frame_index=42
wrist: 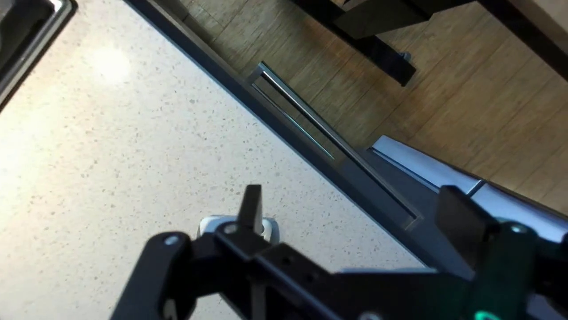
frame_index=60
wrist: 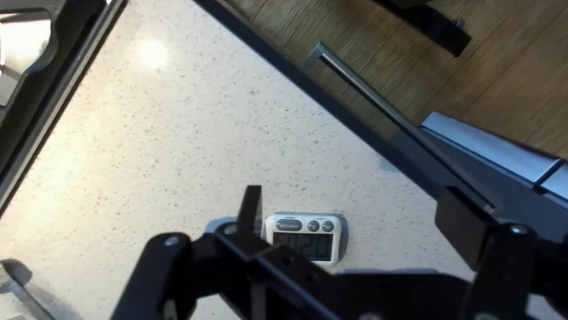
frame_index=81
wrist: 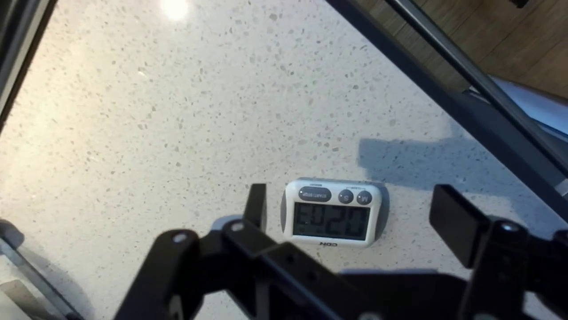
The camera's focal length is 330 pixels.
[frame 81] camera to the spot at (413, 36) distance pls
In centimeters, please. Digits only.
31.0
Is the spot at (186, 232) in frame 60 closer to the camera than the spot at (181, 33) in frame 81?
No
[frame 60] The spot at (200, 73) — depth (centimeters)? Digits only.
30.8
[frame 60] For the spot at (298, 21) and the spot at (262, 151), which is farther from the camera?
spot at (298, 21)
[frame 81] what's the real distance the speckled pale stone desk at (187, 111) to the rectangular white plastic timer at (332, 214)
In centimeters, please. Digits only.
14.8
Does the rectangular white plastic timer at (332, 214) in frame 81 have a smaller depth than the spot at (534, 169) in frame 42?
Yes
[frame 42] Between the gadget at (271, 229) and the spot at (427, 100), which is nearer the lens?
gadget at (271, 229)
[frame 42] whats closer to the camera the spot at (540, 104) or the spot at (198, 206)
spot at (198, 206)
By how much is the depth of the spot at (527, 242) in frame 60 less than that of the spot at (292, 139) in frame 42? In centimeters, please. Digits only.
27.3
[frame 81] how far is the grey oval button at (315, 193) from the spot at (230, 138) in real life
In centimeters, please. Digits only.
8.4
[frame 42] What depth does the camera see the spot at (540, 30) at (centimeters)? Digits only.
41.5
